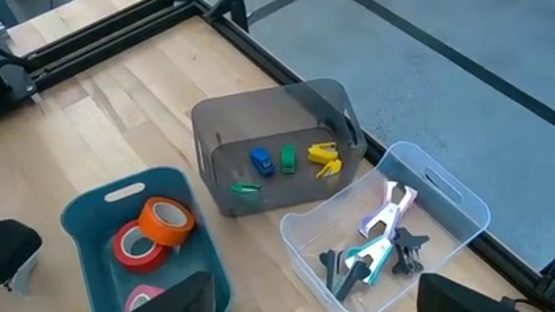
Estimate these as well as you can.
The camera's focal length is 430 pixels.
The blue tray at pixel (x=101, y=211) lies roughly 17.6 in from the fingertips.
